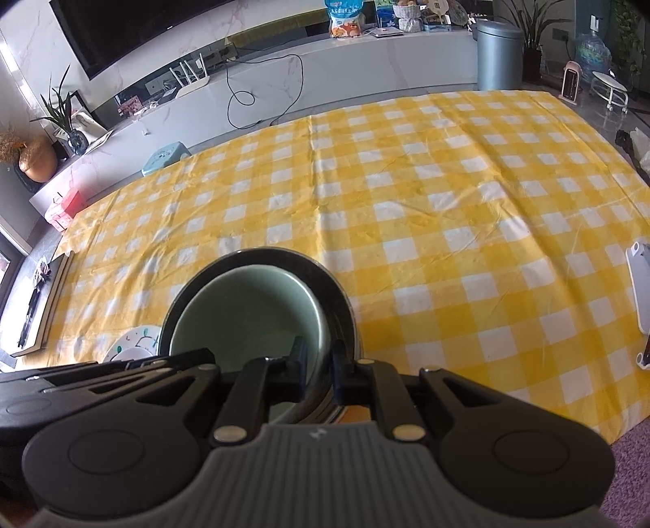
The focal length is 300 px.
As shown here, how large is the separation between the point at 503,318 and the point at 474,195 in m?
0.154

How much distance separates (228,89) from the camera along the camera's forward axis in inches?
50.00

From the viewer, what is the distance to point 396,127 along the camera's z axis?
42.1 centimetres

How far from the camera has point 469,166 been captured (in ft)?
1.117

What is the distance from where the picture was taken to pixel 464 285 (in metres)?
0.255

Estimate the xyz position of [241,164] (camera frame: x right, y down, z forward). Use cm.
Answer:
(-12.7, -17.7, 45.8)

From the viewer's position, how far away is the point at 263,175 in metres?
0.424

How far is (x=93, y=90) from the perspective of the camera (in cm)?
125.3

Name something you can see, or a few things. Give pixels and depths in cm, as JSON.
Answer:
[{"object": "green bowl", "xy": [248, 309], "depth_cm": 17.6}, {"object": "steel bowl", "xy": [333, 293], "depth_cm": 15.5}]

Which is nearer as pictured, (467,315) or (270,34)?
(467,315)

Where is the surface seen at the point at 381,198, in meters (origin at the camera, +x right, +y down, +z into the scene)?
(0.070, -0.087, 0.340)

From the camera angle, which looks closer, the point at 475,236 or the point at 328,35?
the point at 475,236

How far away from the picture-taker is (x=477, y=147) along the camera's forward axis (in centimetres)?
35.3

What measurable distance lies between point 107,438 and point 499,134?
1.688ft

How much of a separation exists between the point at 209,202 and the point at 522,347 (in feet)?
1.403

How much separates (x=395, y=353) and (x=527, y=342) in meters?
0.117

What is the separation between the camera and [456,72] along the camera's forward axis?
123.9 cm

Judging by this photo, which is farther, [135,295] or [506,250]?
[135,295]
